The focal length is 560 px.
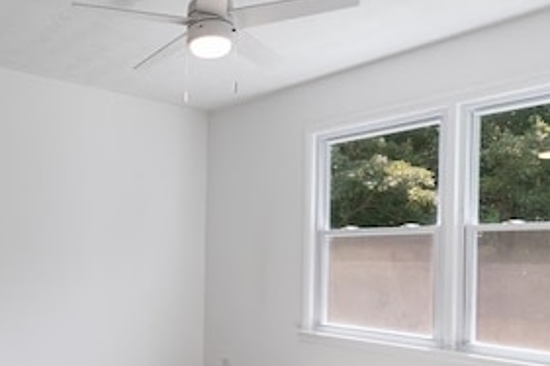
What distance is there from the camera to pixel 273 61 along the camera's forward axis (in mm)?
2969

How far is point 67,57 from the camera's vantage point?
361 cm

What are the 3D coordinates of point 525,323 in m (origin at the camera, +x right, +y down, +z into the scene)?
(1.30, 0.79, 3.38)

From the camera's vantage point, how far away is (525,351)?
3351 millimetres

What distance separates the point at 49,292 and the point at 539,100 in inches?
127

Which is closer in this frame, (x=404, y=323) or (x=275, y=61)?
(x=275, y=61)

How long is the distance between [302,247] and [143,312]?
54.8 inches

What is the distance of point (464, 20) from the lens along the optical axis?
11.5 ft

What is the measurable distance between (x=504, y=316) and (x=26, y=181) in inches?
123

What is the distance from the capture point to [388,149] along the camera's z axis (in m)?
4.09

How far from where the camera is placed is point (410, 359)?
364 centimetres

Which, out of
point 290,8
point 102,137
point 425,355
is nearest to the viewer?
point 290,8

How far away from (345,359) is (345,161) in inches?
55.1

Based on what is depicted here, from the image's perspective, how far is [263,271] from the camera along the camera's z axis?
449cm

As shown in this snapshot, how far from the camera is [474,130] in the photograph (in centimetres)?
370

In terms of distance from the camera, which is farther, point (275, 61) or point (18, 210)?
point (18, 210)

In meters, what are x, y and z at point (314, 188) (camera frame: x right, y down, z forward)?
(0.24, 0.06, 4.32)

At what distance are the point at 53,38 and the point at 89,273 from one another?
176 centimetres

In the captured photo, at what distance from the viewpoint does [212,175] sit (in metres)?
5.01

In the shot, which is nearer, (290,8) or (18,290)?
(290,8)

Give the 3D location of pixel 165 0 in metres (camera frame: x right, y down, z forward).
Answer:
(-0.58, -0.92, 2.93)

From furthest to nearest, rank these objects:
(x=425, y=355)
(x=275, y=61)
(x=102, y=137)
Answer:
(x=102, y=137) > (x=425, y=355) > (x=275, y=61)

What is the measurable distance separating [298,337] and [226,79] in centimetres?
196
